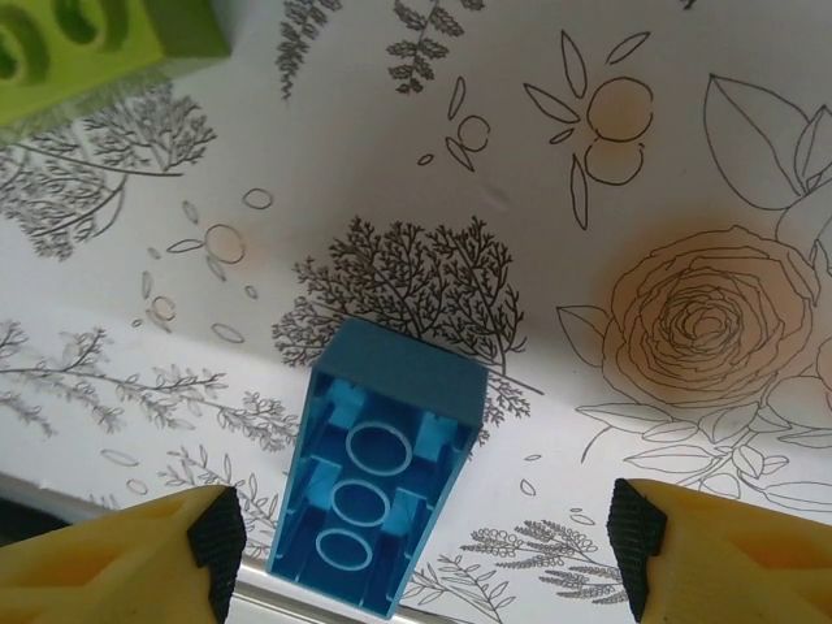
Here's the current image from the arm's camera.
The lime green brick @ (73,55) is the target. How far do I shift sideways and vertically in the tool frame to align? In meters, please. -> left 0.055 meters, then up 0.075 meters
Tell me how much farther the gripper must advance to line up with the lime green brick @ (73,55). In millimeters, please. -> 18 millimeters
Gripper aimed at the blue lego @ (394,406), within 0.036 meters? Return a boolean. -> true
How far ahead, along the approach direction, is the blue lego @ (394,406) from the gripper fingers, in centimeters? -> 1.0 centimeters
